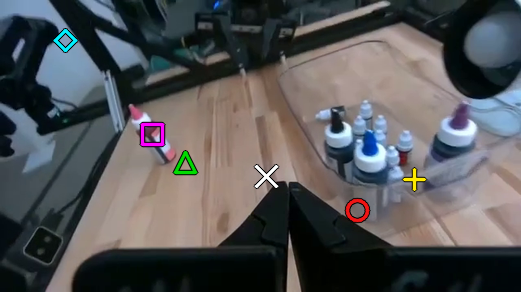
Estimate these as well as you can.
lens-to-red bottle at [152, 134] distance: 44.2cm
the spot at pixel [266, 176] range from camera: 39.4cm
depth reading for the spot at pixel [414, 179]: 21.3cm
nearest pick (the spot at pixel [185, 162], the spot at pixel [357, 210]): The spot at pixel [357, 210]
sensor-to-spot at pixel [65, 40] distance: 264.0cm
